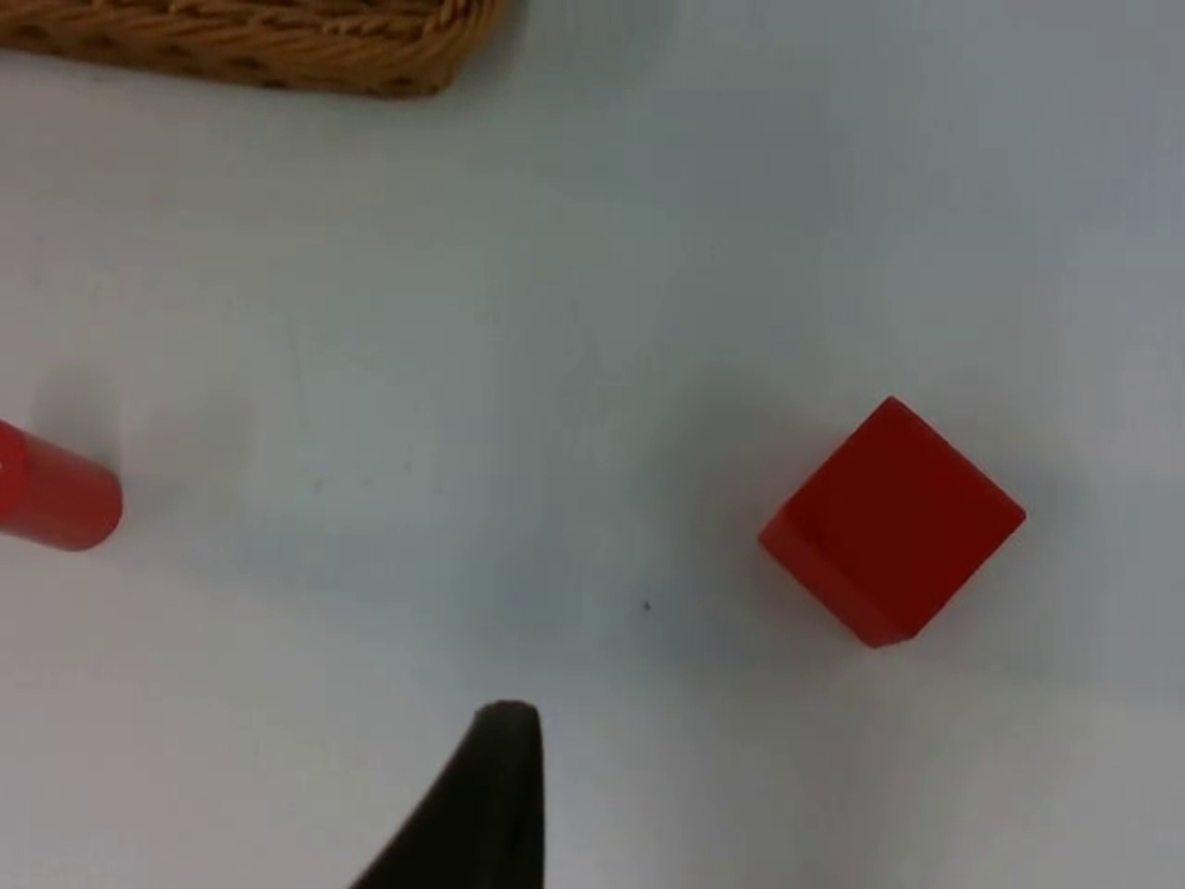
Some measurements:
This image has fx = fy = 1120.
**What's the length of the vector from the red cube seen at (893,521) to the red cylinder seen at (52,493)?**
23.7 cm

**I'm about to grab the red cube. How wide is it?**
6.1 cm

